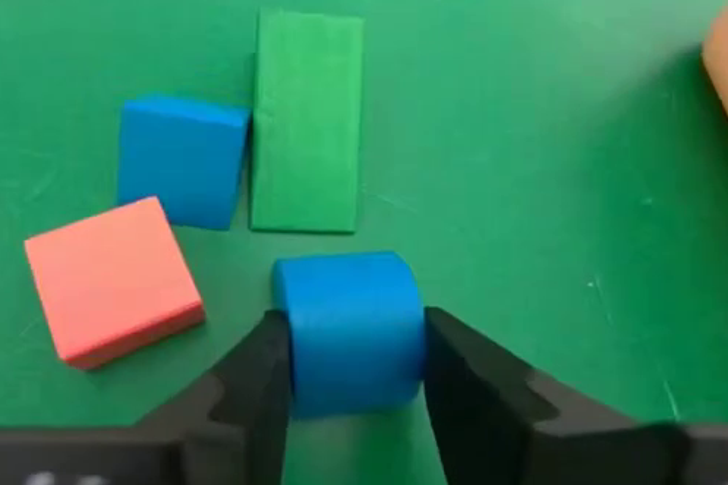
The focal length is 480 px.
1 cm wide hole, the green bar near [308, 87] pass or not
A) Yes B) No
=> B
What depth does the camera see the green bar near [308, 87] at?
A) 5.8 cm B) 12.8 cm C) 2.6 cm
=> B
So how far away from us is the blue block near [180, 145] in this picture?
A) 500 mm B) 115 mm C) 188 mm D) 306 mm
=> B
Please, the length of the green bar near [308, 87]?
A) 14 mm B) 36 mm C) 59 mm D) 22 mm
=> C
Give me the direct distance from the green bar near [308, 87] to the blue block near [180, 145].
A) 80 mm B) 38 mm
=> B
